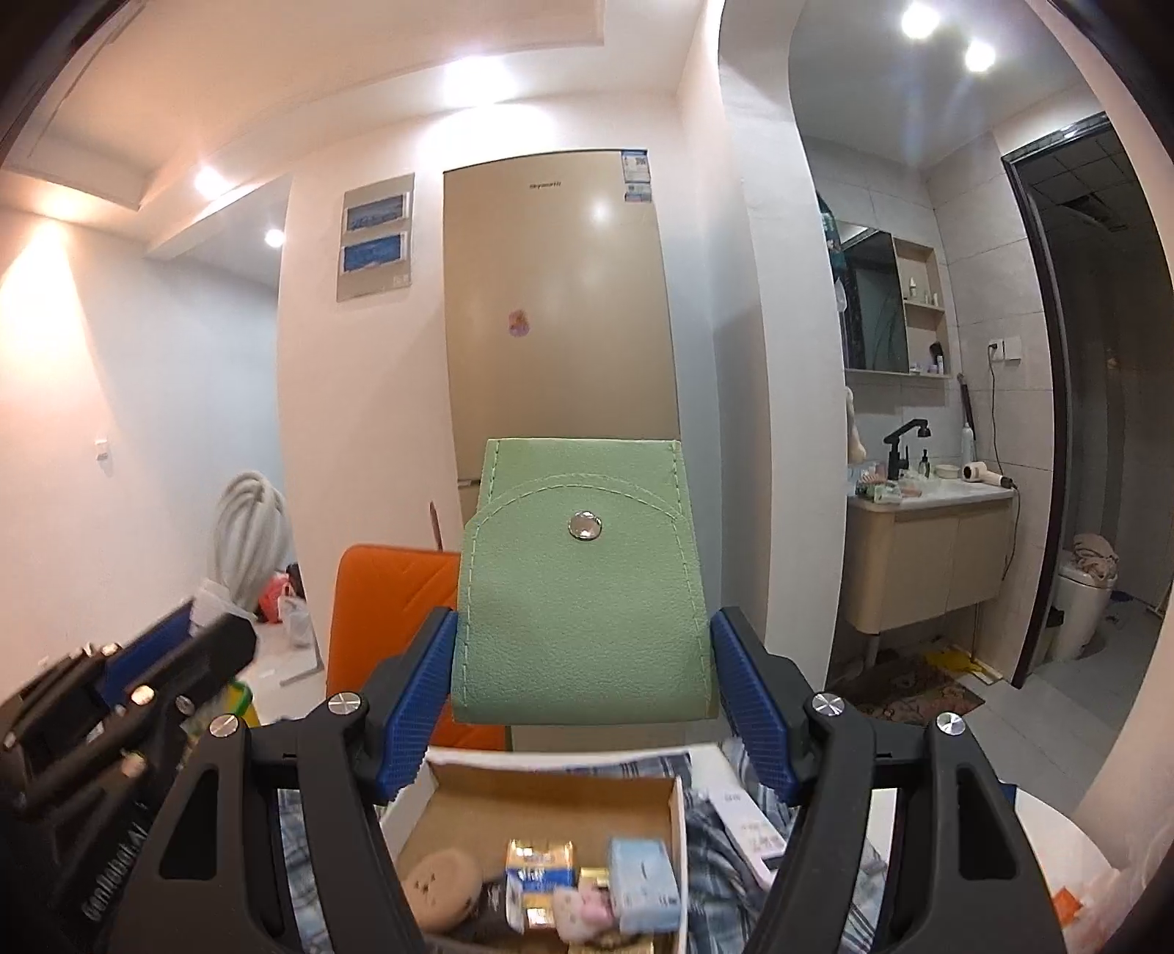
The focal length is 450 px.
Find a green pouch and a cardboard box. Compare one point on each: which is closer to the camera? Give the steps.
Green pouch: at (572, 630), depth ≈ 11.6 cm
Cardboard box: at (458, 803), depth ≈ 34.4 cm
Comparison: 11.6 < 34.4
Closer to the camera: green pouch
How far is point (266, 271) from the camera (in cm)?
237.2
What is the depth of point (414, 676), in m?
0.088
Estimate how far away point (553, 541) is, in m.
0.133
